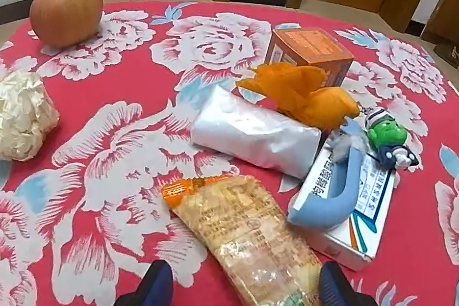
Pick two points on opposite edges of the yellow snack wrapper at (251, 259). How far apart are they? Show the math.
True size ≈ 3.7 cm
Opposite edges: (226, 276), (295, 233)
Apparent size = √((295 - 226)² + (276 - 233)²) = 81 px
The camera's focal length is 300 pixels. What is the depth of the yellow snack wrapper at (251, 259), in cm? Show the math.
Depth = focal length × true size / apparent size = 300 × 3.7 / 81 = 13.7 cm
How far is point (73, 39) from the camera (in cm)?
21.2
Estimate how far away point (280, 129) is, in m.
0.16
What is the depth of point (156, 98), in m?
0.20
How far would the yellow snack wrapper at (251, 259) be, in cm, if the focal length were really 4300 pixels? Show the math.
Depth = focal length × true size / apparent size = 4300 × 3.7 / 81 = 196.4 cm
